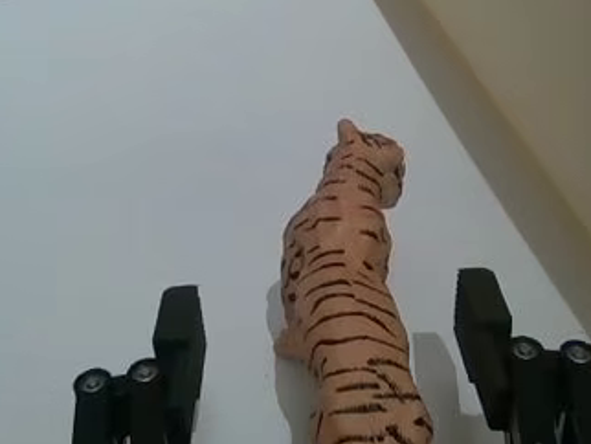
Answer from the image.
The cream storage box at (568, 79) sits 0.202m from the camera.
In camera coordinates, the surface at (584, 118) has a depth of 0.202m.
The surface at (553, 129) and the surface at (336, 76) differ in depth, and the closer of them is the surface at (553, 129).
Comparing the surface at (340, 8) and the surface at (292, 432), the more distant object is the surface at (340, 8).
